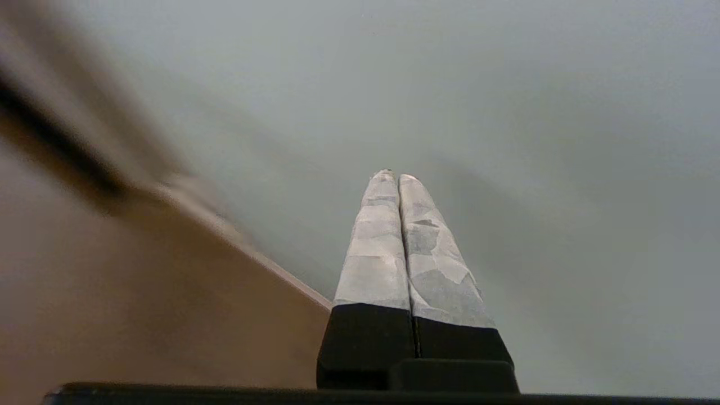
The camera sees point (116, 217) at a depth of 956mm.
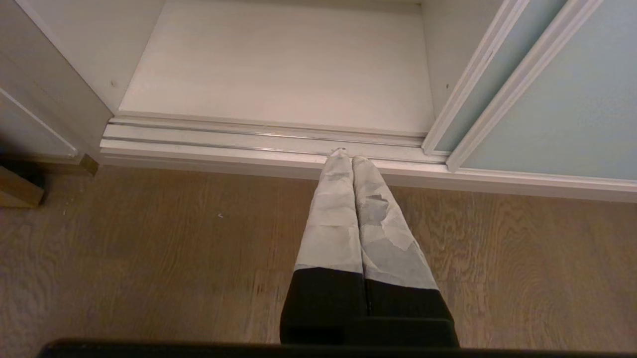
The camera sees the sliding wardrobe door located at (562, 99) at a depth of 526mm.
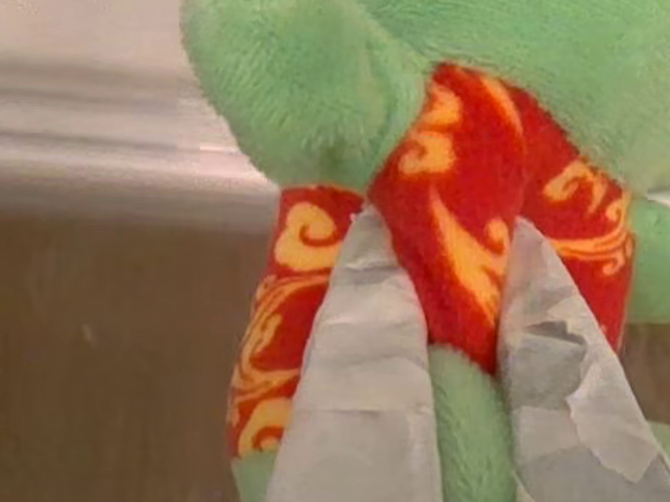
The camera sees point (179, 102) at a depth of 805mm.
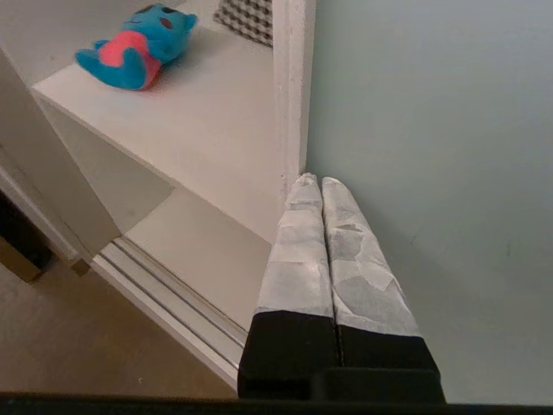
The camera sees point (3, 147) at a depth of 654mm.
